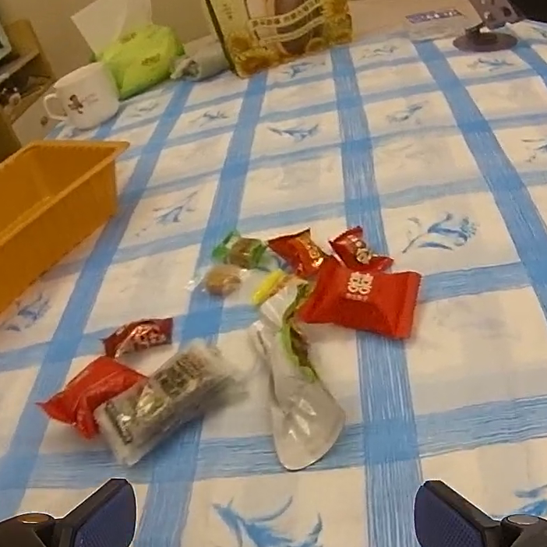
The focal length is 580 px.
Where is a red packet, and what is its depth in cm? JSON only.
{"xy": [373, 301], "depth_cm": 33.9}
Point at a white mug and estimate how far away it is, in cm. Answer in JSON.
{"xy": [87, 97], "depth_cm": 76.2}
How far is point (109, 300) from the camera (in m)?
0.457
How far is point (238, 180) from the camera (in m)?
0.536
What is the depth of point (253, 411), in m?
0.335
